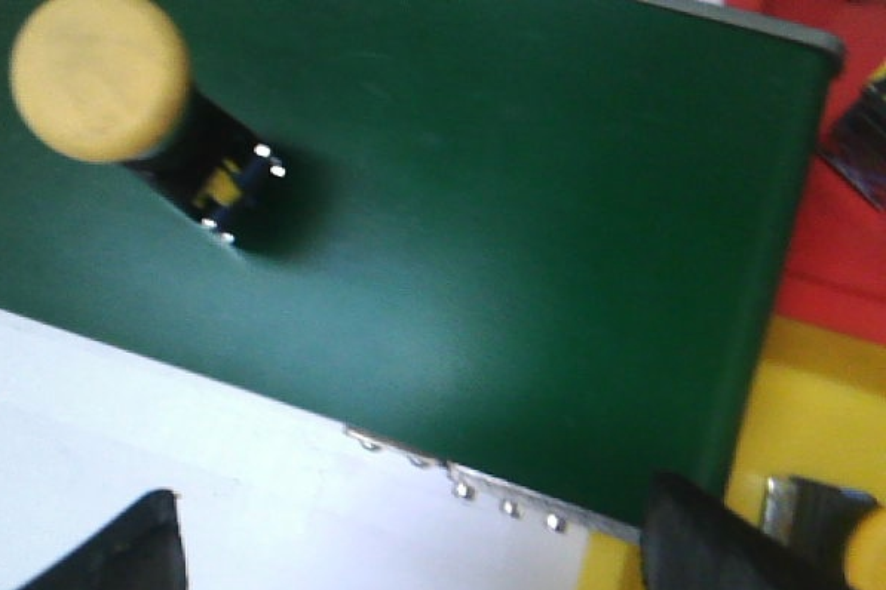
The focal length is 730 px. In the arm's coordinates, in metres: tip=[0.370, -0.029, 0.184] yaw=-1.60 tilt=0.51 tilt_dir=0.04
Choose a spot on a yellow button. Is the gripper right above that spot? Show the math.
Yellow button: pixel (100, 70)
Spot straight below the gripper: (438, 487)
Error right in the picture ≈ -0.060 m
Error up in the picture ≈ 0.085 m
Picture right, in the arm's axes = (cos(yaw), sin(yaw)) = (cos(-1.60), sin(-1.60)) = (-0.029, -1.000)
Picture up, in the arm's axes = (-sin(yaw), cos(yaw)) = (1.000, -0.029)
Move = error right · picture right + error up · picture up = -0.060 · (-0.029, -1.000) + 0.085 · (1.000, -0.029) = (0.087, 0.058) m
Goal = tip + move = (0.370, -0.029) + (0.087, 0.058) = (0.457, 0.029) m
Distance to move = √(0.087² + 0.058²) = 0.105 m
Lined up (within 0.02 m)? 0.105 ≥ 0.02, so no
